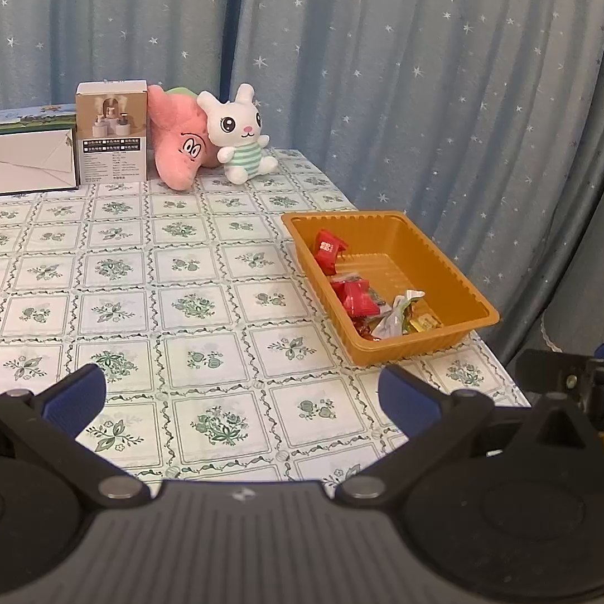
What does the pink plush located at <178, 122> measure across? Answer in centimeters. Return JSON. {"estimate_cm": 10.8}
If I'm looking through this camera, how far away is the white rabbit plush located at <233, 124>? Answer in centimeters. Return JSON. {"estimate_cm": 75.2}
